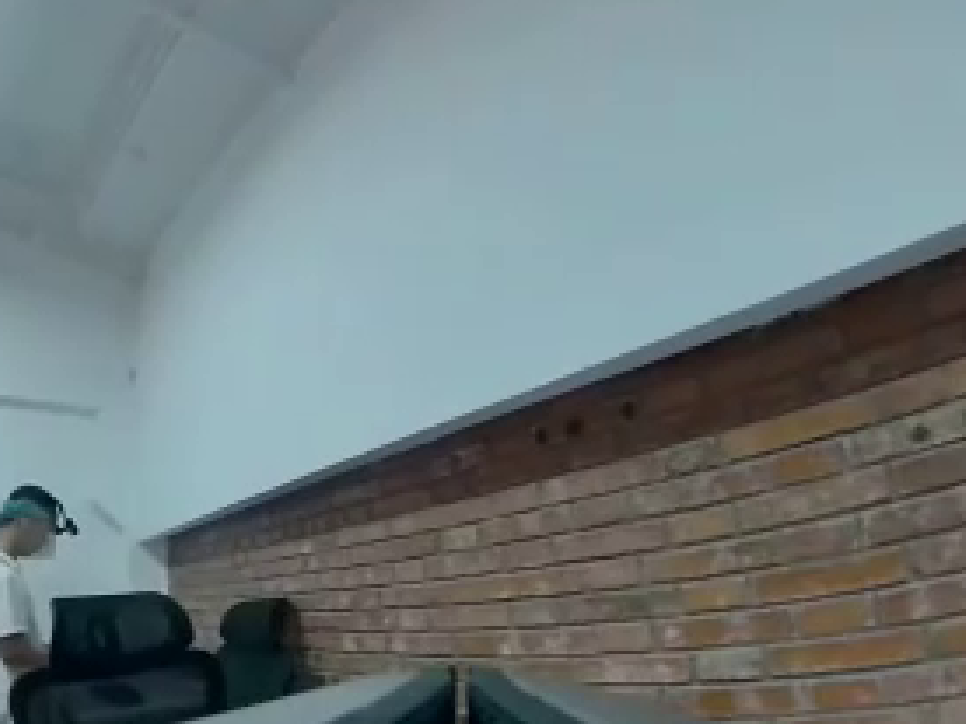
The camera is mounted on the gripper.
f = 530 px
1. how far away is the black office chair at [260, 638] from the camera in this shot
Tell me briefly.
The black office chair at [260, 638] appears at a camera distance of 59.0 inches.
